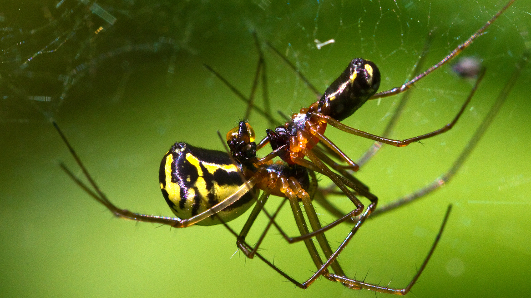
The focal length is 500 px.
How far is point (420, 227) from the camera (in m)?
0.019
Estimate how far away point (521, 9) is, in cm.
1.5
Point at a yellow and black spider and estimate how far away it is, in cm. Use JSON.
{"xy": [294, 169], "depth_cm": 1.6}
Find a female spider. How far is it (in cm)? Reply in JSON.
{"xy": [237, 192], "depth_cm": 1.5}
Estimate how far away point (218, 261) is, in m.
0.020
